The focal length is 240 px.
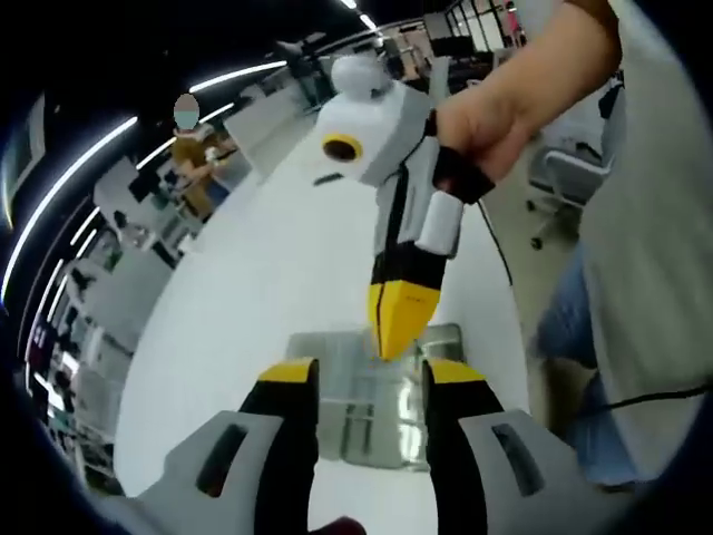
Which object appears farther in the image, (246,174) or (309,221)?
(246,174)

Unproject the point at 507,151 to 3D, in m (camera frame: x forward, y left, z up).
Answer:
(0.144, -0.108, 0.083)

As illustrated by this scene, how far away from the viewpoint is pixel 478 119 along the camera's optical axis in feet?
0.417

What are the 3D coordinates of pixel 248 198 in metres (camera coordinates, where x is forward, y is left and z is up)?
(0.949, 0.530, 0.272)

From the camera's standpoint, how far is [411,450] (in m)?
0.198

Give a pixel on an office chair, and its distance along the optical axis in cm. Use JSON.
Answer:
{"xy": [564, 185], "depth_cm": 76.1}

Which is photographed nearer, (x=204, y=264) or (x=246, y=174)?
(x=204, y=264)

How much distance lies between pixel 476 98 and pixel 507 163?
0.056m

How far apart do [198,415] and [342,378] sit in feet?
1.130

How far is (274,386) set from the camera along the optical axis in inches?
2.90

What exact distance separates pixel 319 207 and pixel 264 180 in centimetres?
59.8

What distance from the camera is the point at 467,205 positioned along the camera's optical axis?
0.423m

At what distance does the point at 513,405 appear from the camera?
0.625 feet

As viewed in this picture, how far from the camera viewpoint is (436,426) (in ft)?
0.213

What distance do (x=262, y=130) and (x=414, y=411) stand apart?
1321 millimetres

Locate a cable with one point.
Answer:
(500,250)

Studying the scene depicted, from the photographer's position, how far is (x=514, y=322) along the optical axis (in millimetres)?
254

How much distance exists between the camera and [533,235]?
3.817 feet

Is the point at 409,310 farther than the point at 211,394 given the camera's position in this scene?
No
